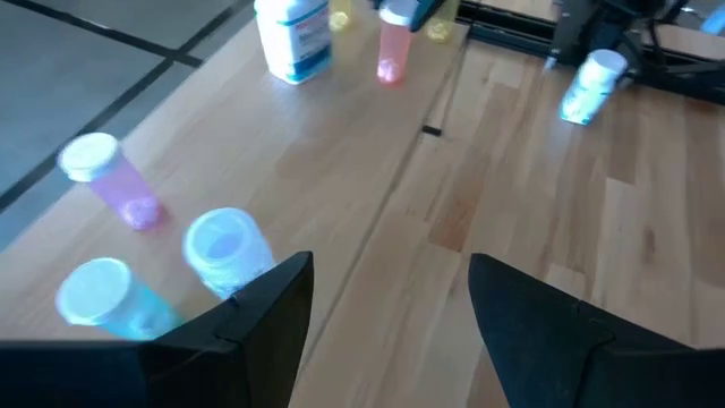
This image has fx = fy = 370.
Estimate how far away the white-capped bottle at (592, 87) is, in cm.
43.6
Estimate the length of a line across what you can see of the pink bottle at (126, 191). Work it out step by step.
Real size ≈ 6.3 cm
Edges: (73, 139), (156, 221)
Size in the image = √((156 - 73)² + (221 - 139)²) = 117 px
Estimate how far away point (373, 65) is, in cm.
31.6
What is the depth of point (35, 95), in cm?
172.2
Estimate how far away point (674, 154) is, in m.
0.460
